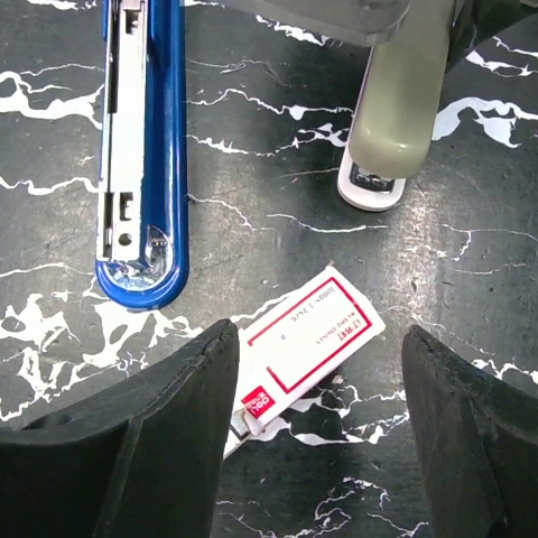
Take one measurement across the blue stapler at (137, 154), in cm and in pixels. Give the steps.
Real span ≈ 3.6 cm
Edge pixels: (101, 154), (185, 154)
Span in the image = 185 - 101 = 84 px
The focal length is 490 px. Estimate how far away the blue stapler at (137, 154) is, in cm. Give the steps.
Distance from the camera = focal length · real span / span in the image = 490 · 3.6 / 84 = 21.0 cm
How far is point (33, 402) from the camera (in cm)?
19.6
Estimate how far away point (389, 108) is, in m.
0.171
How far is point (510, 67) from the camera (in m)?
0.239
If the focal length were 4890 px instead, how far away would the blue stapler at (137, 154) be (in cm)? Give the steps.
Distance from the camera = focal length · real span / span in the image = 4890 · 3.6 / 84 = 209.6 cm
